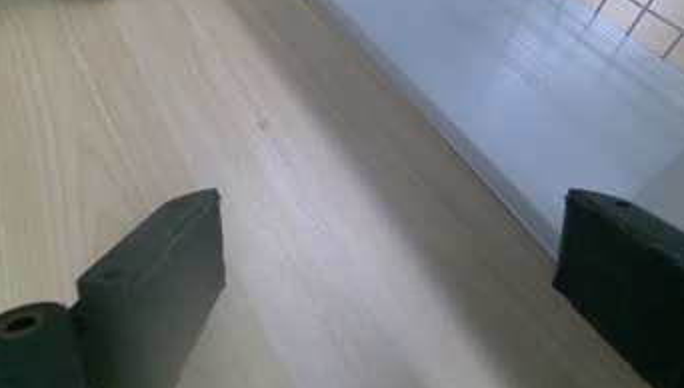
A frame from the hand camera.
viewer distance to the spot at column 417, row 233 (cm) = 18.7
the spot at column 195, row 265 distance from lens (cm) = 8.6
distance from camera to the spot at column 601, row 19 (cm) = 27.4
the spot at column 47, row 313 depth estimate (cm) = 6.3
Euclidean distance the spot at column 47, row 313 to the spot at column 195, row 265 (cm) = 2.7
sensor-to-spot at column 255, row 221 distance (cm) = 18.5
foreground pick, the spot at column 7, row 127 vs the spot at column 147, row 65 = spot at column 7, row 127
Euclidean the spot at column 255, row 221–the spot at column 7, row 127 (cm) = 13.0
